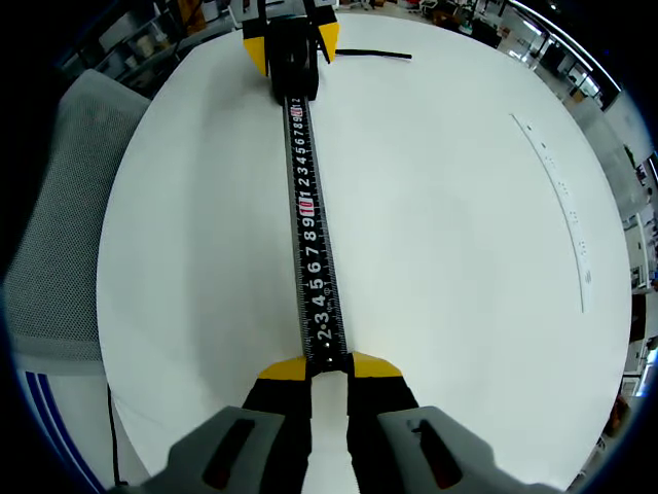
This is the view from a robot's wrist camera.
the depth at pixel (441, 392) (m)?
0.116
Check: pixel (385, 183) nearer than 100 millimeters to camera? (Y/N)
N.
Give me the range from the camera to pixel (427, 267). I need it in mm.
137
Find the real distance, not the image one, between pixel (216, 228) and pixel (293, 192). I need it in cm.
6.7
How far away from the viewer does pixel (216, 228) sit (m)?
0.147
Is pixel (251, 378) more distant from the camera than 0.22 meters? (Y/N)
N.
